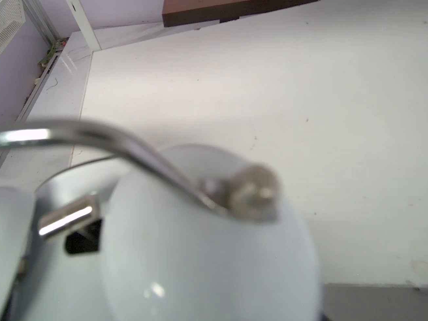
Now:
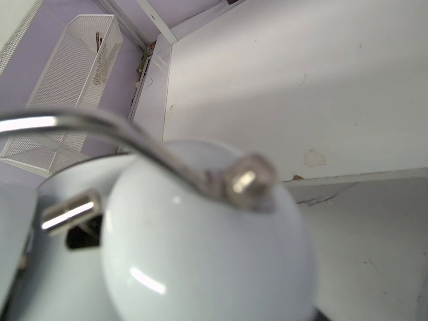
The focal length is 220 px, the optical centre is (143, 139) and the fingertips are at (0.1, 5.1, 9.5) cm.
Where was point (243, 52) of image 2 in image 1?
[181, 87]
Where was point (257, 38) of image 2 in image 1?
[197, 76]
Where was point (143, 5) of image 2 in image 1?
out of view
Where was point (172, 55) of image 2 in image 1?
[91, 64]
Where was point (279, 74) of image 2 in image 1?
[222, 127]
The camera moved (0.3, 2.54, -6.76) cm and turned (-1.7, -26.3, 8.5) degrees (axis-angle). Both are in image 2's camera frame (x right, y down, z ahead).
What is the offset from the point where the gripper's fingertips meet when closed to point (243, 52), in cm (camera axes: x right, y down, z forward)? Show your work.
Same point in image 1: (181, 87)
Lens distortion: small
Corrected for the turn = (181, 87) rotated by (1.7, 26.3, -8.5) degrees = (292, 53)
Disparity in x = 292 − 243 = 49 px
Pixels from centre = 292 − 143 = 149 px
Depth = (focal length × move right − pixels from centre × move ahead) ÷ disparity = (220 × 0.3 − 149 × (-6.76)) ÷ 49 = (66 − (-1007.24)) ÷ 49 = 1073.24 ÷ 49 = 21.9 cm
Right of the camera ≈ 10.0 cm
Down from the camera ≈ -8.1 cm
Offset = (right, down, depth) − fingertips = (10.0, -8.1, 21.9) − (0.1, 5.1, 9.5) = (9.9, -13.2, 12.4) cm
Between the fingers? no
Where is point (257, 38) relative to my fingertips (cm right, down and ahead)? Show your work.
Same point in image 1: (197, 76)
Lens distortion: small
Corrected for the turn = (197, 76) rotated by (1.7, 26.3, -8.5) degrees = (314, 33)
Disparity in x = 314 − 257 = 57 px
Pixels from centre = 314 − 143 = 171 px
Depth = (focal length × move right − pixels from centre × move ahead) ÷ disparity = (220 × 0.3 − 171 × (-6.76)) ÷ 57 = (66 − (-1155.96)) ÷ 57 = 1221.96 ÷ 57 = 21.4 cm
Right of the camera ≈ 11.1 cm
Down from the camera ≈ -9.1 cm
Offset = (right, down, depth) − fingertips = (11.1, -9.1, 21.4) − (0.1, 5.1, 9.5) = (11.0, -14.2, 11.9) cm
Between the fingers? no
